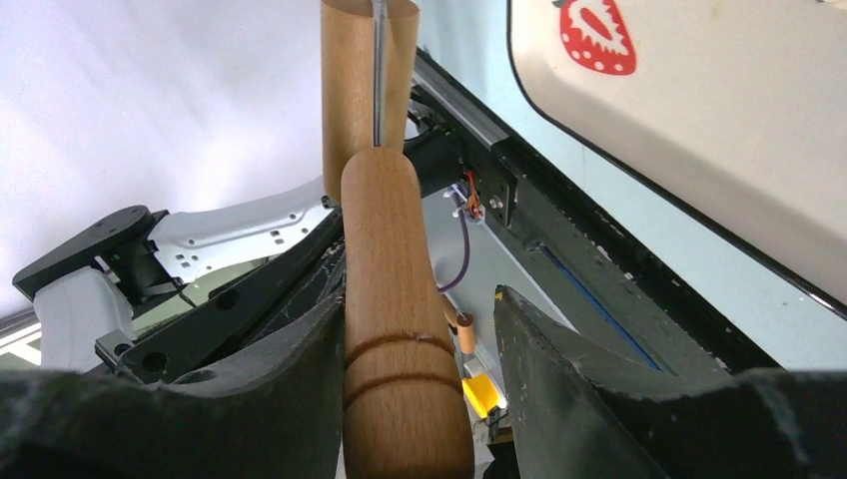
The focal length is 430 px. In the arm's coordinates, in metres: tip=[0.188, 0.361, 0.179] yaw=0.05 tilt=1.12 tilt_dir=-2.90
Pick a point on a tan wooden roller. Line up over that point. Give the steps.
Tan wooden roller: pixel (407, 423)
Going straight down, the gripper lands at: (752, 140)
Error right in the image ≈ 0.041 m (measured in the arm's xy plane; from this camera angle, the point appears left of the landing spot)
Error up in the image ≈ 0.039 m (measured in the arm's xy plane; from this camera angle, the point appears below the landing spot)
Image right, in the arm's axes = (cos(yaw), sin(yaw)) = (cos(0.05), sin(0.05)) = (0.999, 0.050)
Image up, in the arm's axes = (-sin(yaw), cos(yaw)) = (-0.050, 0.999)
Move = error right × image right + error up × image up = 0.041 × (0.999, 0.050) + 0.039 × (-0.050, 0.999) = (0.039, 0.041) m
Goal = tip + move = (0.188, 0.361) + (0.039, 0.041) = (0.227, 0.402) m
Length of the move = √(0.039² + 0.041²) = 0.057 m
Lined up before moving (within 0.02 m)? 0.057 ≥ 0.02, so no
